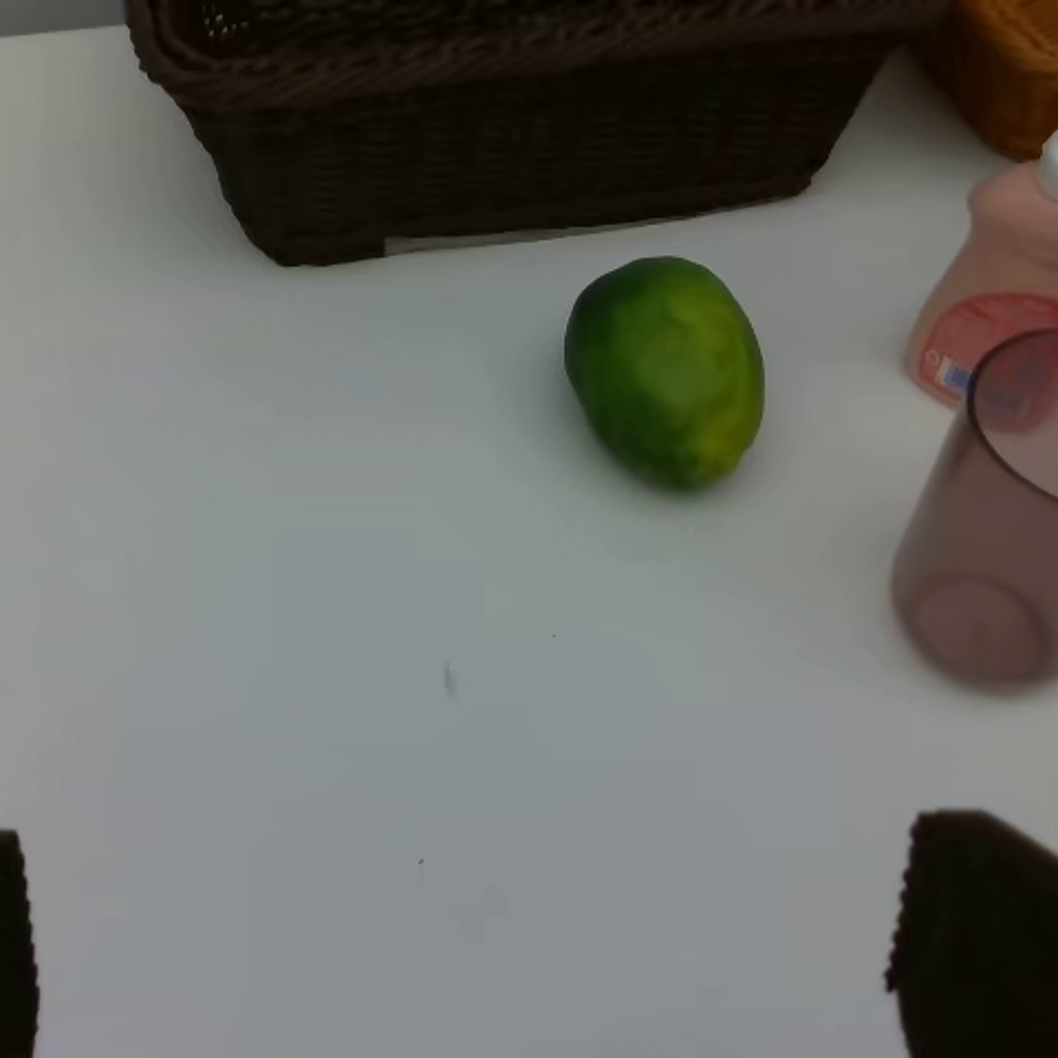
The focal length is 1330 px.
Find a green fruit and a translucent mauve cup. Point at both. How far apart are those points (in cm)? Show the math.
Green fruit: pixel (662, 342), depth ≈ 44.1 cm
Translucent mauve cup: pixel (1010, 552), depth ≈ 37.3 cm
Offset across the image ≈ 10.8 cm
Depth offset = 44.1 - 37.3 = 6.8 cm
Total distance = sqrt(offset across the image^2 + depth offset^2) = sqrt(10.8^2 + 6.8^2) = 12.8 cm
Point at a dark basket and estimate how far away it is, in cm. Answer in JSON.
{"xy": [362, 122], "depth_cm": 47.0}
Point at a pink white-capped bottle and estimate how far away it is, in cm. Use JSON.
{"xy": [1034, 263], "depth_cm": 43.0}
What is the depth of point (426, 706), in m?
0.416
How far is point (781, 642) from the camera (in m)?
0.435
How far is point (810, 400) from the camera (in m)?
0.499
